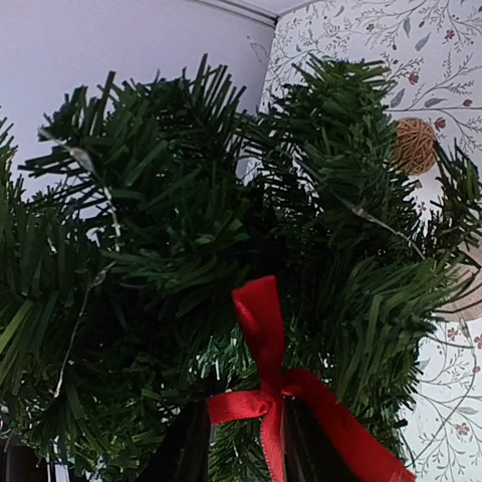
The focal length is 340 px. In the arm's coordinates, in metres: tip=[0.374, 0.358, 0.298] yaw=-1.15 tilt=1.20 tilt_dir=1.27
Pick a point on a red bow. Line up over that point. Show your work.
Red bow: at (300, 387)
Going straight down, the gripper lands at: (243, 414)
Error right in the image ≈ 0.011 m
Error up in the image ≈ 0.008 m
Image right, in the arm's axes = (cos(yaw), sin(yaw)) = (cos(-1.15), sin(-1.15)) = (0.408, -0.913)
Image up, in the arm's axes = (-sin(yaw), cos(yaw)) = (0.913, 0.408)
Move = error right · image right + error up · image up = 0.011 · (0.408, -0.913) + 0.008 · (0.913, 0.408) = (0.012, -0.007) m
Goal = tip + move = (0.374, 0.358) + (0.012, -0.007) = (0.386, 0.351) m
Length of the move = √(0.012² + (-0.007)²) = 0.014 m
Already lined up (within 0.02 m)? 0.014 < 0.02, so yes
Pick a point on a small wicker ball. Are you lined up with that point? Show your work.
Small wicker ball: at (414, 151)
Going straight down, the gripper lands at: (243, 414)
Error right in the image ≈ -0.055 m, after correcting for the viewing angle (in raw pixels, the point is right of the landing spot)
Error up in the image ≈ 0.161 m
Image right, in the arm's axes = (cos(yaw), sin(yaw)) = (cos(-1.15), sin(-1.15)) = (0.408, -0.913)
Image up, in the arm's axes = (-sin(yaw), cos(yaw)) = (0.913, 0.408)
Move = error right · image right + error up · image up = -0.055 · (0.408, -0.913) + 0.161 · (0.913, 0.408) = (0.125, 0.116) m
Goal = tip + move = (0.374, 0.358) + (0.125, 0.116) = (0.499, 0.474) m
Length of the move = √(0.125² + 0.116²) = 0.171 m
Lined up (within 0.02 m)? 0.171 ≥ 0.02, so no
